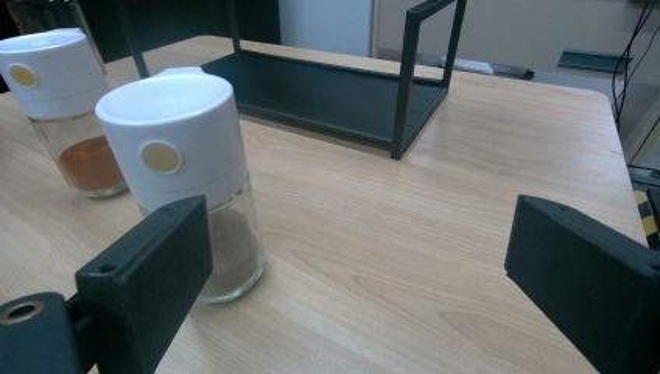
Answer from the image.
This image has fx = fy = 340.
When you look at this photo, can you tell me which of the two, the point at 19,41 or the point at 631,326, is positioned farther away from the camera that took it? The point at 19,41.
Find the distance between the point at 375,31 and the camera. 1.726 m.
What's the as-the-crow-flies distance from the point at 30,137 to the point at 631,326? 0.577 m.
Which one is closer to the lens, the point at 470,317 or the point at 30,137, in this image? The point at 470,317.
